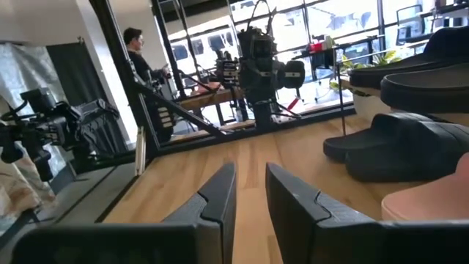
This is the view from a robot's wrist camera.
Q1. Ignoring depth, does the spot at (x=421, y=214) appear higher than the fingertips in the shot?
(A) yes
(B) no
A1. (B)

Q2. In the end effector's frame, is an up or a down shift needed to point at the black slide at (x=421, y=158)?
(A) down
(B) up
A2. (A)

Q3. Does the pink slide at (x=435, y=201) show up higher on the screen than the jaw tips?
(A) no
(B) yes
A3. (A)

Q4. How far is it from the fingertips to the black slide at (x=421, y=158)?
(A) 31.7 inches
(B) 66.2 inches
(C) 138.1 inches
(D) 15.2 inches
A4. (D)

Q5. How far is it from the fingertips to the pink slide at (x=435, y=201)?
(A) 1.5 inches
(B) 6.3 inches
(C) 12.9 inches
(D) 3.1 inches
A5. (C)

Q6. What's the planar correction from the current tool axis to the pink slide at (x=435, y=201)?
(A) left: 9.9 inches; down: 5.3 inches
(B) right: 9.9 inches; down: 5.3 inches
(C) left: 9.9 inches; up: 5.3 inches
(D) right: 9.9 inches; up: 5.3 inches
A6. (B)

